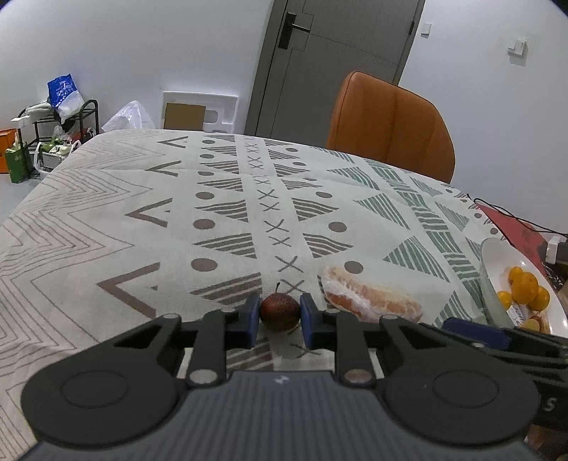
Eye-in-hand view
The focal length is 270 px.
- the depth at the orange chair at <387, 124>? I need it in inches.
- 25.0 inches.
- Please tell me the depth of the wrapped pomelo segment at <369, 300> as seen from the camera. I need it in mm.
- 169 millimetres.
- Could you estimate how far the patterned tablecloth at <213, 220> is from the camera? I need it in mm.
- 213 millimetres.
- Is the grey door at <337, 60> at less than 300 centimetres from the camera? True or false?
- True.
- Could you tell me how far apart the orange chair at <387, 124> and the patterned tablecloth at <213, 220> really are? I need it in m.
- 0.618 metres.
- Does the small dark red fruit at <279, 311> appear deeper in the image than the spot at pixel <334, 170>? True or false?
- False.
